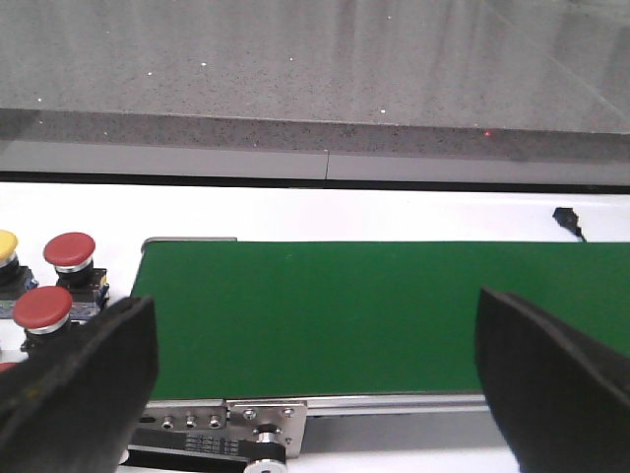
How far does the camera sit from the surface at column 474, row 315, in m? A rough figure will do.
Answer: 0.37
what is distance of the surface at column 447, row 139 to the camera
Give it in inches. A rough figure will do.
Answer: 23
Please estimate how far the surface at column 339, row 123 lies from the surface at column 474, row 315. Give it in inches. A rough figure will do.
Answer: 11
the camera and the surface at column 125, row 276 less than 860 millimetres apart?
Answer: Yes
